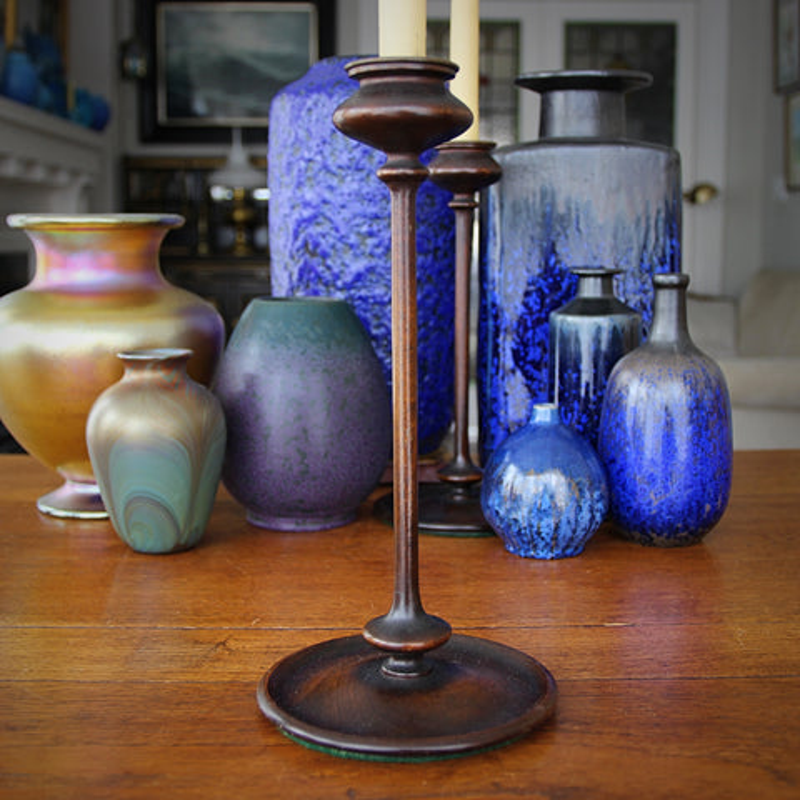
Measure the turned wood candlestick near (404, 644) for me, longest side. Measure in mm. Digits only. 348
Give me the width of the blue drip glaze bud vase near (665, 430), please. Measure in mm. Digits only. 84
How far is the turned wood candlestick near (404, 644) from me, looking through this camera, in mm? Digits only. 805
